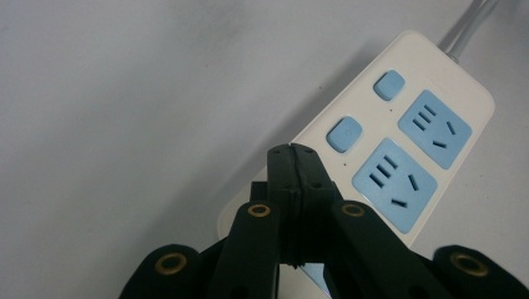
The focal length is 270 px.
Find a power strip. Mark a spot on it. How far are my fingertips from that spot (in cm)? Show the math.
Where the fingertips would meet: pixel (287, 167), depth ≈ 11.4 cm
Power strip: pixel (392, 136), depth ≈ 13.6 cm
Ahead = object depth - fingertip depth = 13.6 - 11.4 = 2.2 cm
Right of the fingertips ≈ 5.5 cm
Down from the fingertips ≈ -1.4 cm
Distance = √(ahead² + right² + down²) = √(2.2² + 5.5² + (-1.4)²) = 6.1 cm
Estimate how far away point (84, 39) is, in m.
0.152
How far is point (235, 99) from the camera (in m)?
0.159
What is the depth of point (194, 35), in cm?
16.7
